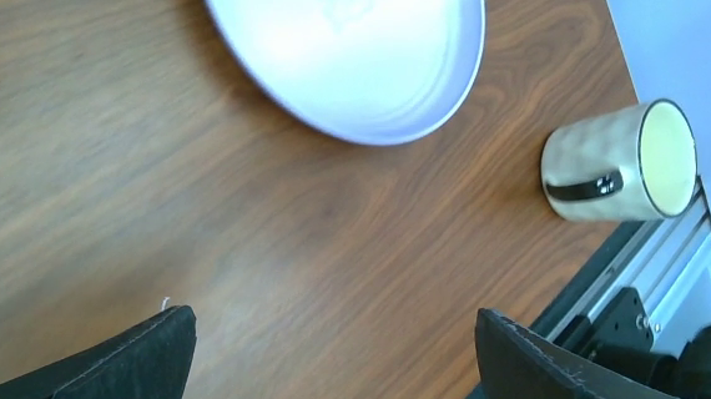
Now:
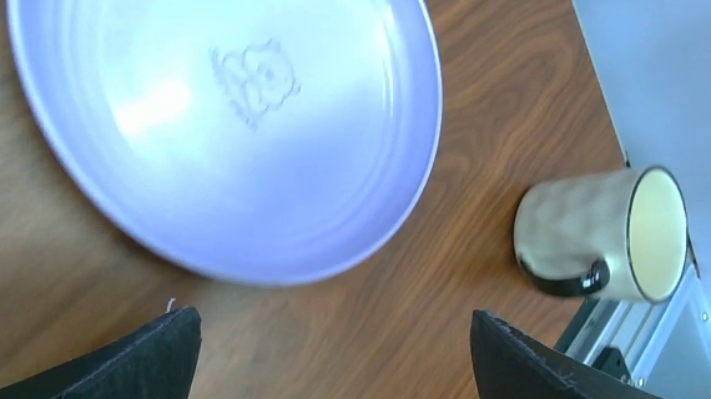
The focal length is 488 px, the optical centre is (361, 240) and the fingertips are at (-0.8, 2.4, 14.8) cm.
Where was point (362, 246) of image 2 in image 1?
[417, 128]
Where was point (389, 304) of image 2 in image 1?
[434, 196]
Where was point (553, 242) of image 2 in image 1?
[574, 163]
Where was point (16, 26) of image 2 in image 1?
out of view
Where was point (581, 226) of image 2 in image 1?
[599, 146]
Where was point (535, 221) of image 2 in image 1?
[560, 149]
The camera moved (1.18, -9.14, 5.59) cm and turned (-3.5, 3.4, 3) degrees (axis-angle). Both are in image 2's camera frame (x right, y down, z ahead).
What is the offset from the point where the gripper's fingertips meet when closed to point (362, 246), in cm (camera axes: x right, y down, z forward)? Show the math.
In image 1: (417, 128)
Lens distortion: small
Corrected for the turn = (417, 128) rotated by (3.5, -3.4, -3) degrees = (382, 95)
Parallax in y = 95 - 246 = -151 px
Pixels from centre = 95 - 240 = -145 px
Depth = (focal length × move down - pixels from centre × move ahead) / parallax = (488 × (-9.14) - (-145) × 5.59) / (-151) = (-4460.32 - (-810.55)) / (-151) = -3649.77 / (-151) = 24.2 cm
Right of the camera = (x - centre x) × depth / focal length = (362 - 361) × 24.2 / 488 = 0.0 cm
Down from the camera = (y - centre y) × depth / focal length = (246 - 240) × 24.2 / 488 = 0.3 cm
From the fingertips = (right, down, depth) - fingertips = (0.0, 0.3, 24.2) - (-0.8, 2.4, 14.8) = (0.8, -2.1, 9.4) cm
Between the fingers? no
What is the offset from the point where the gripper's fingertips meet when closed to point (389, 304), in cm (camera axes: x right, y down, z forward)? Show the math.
In image 1: (434, 196)
Lens distortion: small
Corrected for the turn = (434, 196) rotated by (3.5, -3.4, -3) degrees = (402, 163)
Parallax in y = 163 - 304 = -141 px
Pixels from centre = 163 - 240 = -77 px
Depth = (focal length × move down - pixels from centre × move ahead) / parallax = (488 × (-9.14) - (-77) × 5.59) / (-141) = (-4460.32 - (-430.43)) / (-141) = -4029.89 / (-141) = 28.6 cm
Right of the camera = (x - centre x) × depth / focal length = (389 - 361) × 28.6 / 488 = 1.6 cm
Down from the camera = (y - centre y) × depth / focal length = (304 - 240) × 28.6 / 488 = 3.8 cm
From the fingertips = (right, down, depth) - fingertips = (1.6, 3.8, 28.6) - (-0.8, 2.4, 14.8) = (2.4, 1.4, 13.8) cm
Between the fingers? no
